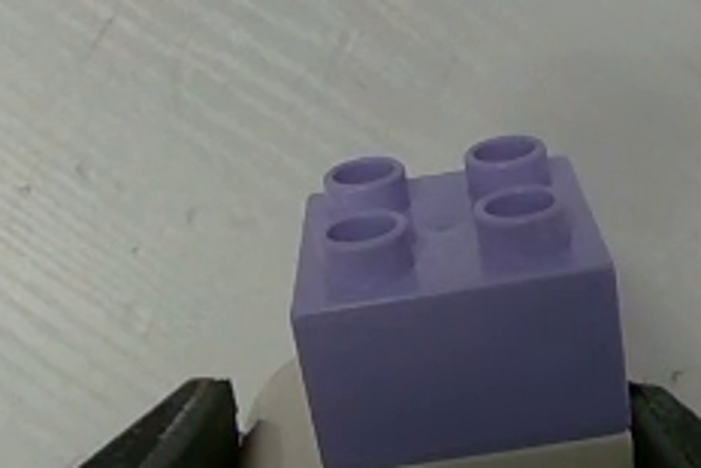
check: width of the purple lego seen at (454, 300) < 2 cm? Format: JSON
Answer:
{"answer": false}
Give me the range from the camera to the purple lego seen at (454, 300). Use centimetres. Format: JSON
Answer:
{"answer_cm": 11.4}
